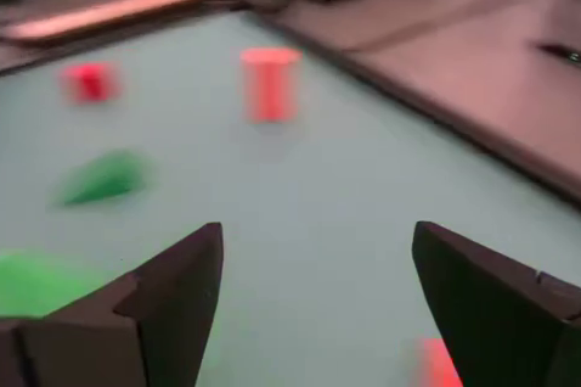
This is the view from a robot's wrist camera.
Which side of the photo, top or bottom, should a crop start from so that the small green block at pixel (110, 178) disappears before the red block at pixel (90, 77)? Bottom
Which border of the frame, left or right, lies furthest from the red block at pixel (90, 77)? Right
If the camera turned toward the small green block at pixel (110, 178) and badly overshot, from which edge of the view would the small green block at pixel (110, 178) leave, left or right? Right
